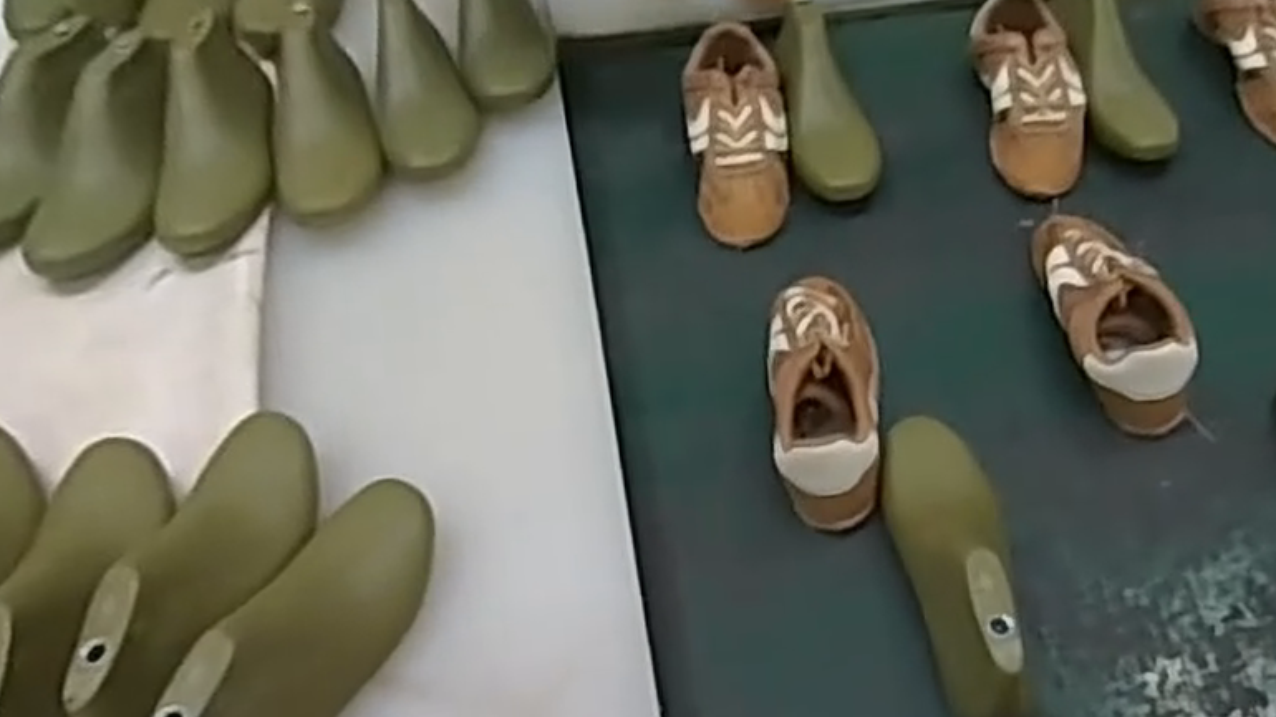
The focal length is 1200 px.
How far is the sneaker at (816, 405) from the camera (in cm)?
85.1
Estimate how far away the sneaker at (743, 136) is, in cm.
102.4
